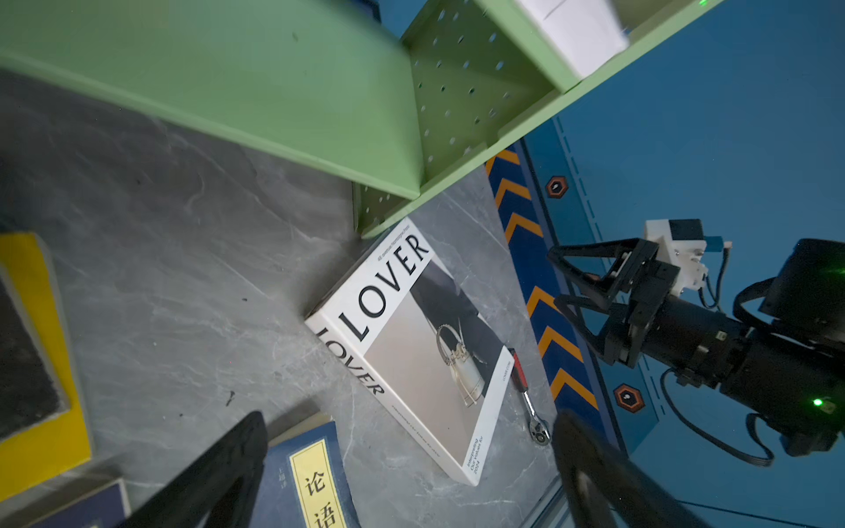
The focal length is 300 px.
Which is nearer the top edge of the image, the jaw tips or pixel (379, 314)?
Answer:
Pixel (379, 314) is nearer the top of the image than the jaw tips.
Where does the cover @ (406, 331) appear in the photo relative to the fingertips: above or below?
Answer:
In the photo, the cover @ (406, 331) is above the fingertips.
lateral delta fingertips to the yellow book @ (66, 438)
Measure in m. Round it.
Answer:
0.21 m to the left to line up with the yellow book @ (66, 438).
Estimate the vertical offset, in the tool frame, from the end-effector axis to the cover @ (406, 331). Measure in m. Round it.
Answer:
In the tool frame, the vertical correction needed to align with the cover @ (406, 331) is 0.13 m down.
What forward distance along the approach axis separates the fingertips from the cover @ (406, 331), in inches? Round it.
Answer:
8 in.
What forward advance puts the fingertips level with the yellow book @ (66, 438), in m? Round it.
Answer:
That'd be 0.06 m.
